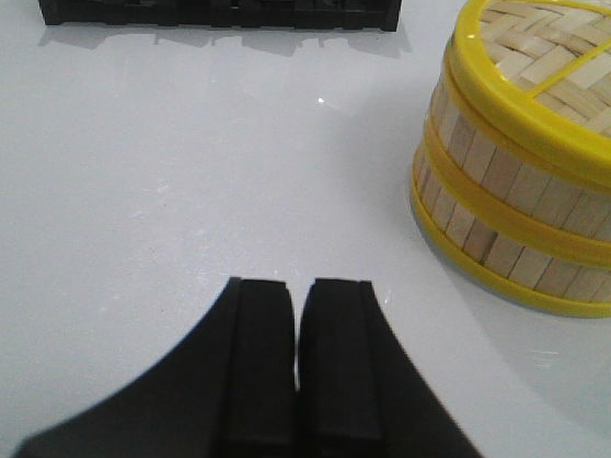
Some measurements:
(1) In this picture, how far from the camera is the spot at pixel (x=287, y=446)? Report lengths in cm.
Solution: Relative to the camera, the spot at pixel (x=287, y=446) sits at a depth of 7.4 centimetres.
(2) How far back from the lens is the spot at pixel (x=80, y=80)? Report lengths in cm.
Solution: The spot at pixel (x=80, y=80) is at a depth of 52.4 centimetres.
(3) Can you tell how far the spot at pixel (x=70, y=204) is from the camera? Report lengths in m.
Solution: Seen from the camera, the spot at pixel (x=70, y=204) lies at a depth of 0.415 metres.
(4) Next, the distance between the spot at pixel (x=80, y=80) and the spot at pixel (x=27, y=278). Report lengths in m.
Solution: A string stretched from the spot at pixel (x=80, y=80) to the spot at pixel (x=27, y=278) would measure 0.239 metres.
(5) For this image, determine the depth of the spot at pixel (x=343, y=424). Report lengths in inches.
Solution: In camera coordinates, the spot at pixel (x=343, y=424) has a depth of 3.0 inches.
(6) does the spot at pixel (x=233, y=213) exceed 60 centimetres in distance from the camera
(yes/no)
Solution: no
